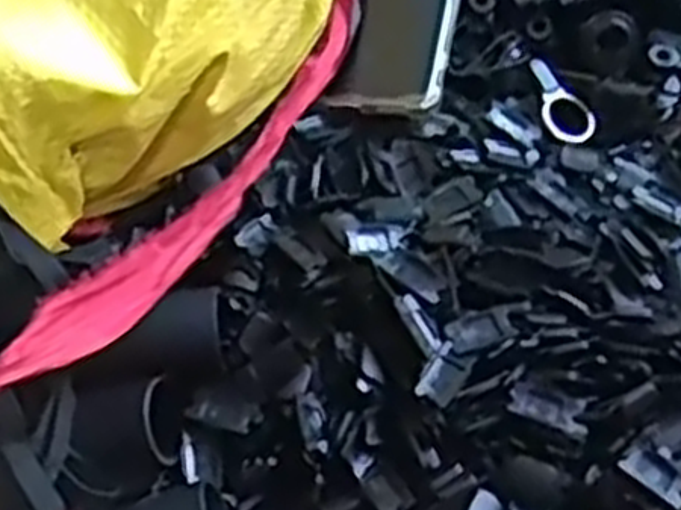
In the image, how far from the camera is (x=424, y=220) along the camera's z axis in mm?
443

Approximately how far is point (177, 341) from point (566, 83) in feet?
0.705

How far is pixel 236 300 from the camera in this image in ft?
1.371

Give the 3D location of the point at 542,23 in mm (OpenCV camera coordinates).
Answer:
(91, -105, 515)

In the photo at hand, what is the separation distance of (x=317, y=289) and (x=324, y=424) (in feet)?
0.171

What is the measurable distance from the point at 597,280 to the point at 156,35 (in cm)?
18.7

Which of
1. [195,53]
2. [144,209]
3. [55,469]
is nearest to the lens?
[195,53]

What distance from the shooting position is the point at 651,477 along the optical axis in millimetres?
388

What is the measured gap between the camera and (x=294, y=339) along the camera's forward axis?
412mm

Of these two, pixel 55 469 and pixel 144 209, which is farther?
pixel 144 209

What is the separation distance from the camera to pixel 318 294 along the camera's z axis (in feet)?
1.384

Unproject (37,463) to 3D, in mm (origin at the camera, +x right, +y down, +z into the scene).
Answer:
(-101, 69, 372)

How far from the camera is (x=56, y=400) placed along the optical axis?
15.34 inches

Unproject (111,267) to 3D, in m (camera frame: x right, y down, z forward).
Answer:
(-0.080, 0.004, 0.394)

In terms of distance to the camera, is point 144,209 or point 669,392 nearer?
point 669,392

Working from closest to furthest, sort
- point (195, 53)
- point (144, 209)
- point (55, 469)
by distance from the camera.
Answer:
point (195, 53)
point (55, 469)
point (144, 209)

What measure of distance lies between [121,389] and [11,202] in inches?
3.34

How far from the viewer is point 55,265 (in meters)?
0.363

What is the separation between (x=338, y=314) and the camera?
1.368ft

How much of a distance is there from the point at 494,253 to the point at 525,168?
61 millimetres

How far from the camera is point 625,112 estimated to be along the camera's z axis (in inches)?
19.68

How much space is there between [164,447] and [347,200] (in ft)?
0.391

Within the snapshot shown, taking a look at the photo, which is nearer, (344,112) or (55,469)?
(55,469)
